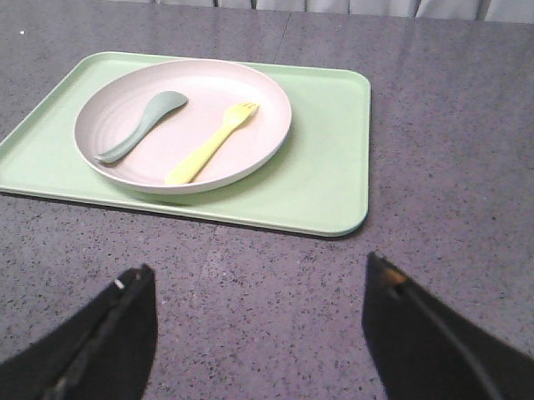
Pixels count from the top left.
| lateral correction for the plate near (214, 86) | left |
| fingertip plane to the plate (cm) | 43.6 |
